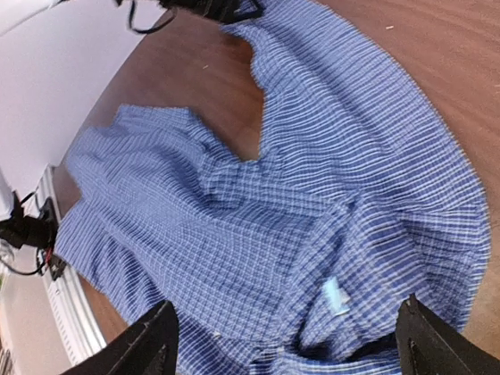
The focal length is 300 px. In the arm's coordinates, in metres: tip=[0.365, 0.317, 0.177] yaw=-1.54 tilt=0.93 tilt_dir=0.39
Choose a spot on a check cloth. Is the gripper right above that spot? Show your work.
Check cloth: pixel (361, 195)
Spot straight below the gripper: (356, 304)
Gap right in the picture: about 0.005 m
Gap up in the picture: about 0.081 m
Picture right, in the arm's axes = (cos(yaw), sin(yaw)) = (cos(-1.54), sin(-1.54)) = (0.031, -1.000)
Picture up, in the arm's axes = (-sin(yaw), cos(yaw)) = (1.000, 0.031)
Move = gap right * picture right + gap up * picture up = 0.005 * (0.031, -1.000) + 0.081 * (1.000, 0.031) = (0.081, -0.002) m
New position = tip + move = (0.365, 0.317) + (0.081, -0.002) = (0.446, 0.315) m
Length of the move = sqrt(0.081^2 + (-0.002)^2) = 0.081 m
Lined up (within 0.02 m)? 0.081 >= 0.02, so no
